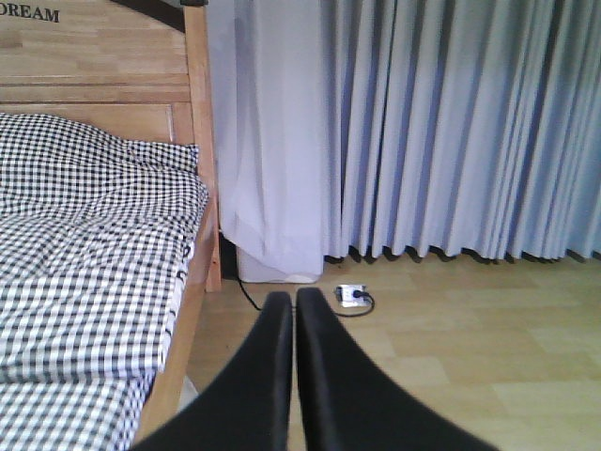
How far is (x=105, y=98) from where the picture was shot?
59.21 inches

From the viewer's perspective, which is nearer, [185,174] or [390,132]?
[185,174]

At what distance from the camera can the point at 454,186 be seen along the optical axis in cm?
194.7

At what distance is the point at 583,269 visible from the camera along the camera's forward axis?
2.02m

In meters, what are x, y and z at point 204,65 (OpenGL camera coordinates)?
(-0.274, 0.445, -1.480)

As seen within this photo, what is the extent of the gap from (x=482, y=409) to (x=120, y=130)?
1.39 metres

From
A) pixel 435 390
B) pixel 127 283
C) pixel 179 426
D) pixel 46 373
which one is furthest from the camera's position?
pixel 435 390

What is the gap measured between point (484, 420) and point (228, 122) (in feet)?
4.02

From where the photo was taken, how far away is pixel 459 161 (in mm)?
1914

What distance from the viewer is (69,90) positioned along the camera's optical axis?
4.881ft

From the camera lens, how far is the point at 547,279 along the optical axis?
1.94 metres

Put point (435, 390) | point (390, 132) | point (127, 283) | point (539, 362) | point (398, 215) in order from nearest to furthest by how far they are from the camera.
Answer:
point (127, 283) < point (435, 390) < point (539, 362) < point (390, 132) < point (398, 215)

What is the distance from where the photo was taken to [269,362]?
8.2 centimetres

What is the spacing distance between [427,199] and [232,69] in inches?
37.28

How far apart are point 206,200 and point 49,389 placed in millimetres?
852

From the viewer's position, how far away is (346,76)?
68.64 inches

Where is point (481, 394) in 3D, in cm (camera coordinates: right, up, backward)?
(55.3, -54.8, -136.0)

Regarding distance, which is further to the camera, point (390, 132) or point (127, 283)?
point (390, 132)

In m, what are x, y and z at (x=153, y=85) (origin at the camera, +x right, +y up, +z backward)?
(-0.441, 0.385, -1.501)

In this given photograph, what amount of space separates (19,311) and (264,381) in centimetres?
82.6

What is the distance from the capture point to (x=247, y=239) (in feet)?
5.60

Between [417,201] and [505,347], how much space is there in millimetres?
672

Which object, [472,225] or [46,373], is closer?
[46,373]
